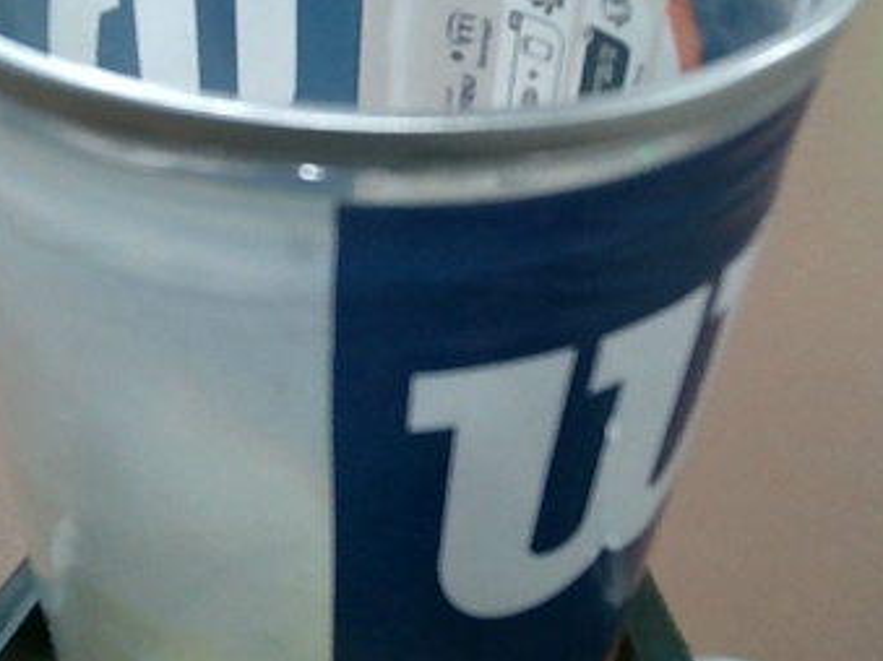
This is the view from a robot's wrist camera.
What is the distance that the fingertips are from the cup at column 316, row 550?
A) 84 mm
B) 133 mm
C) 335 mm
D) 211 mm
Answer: A)
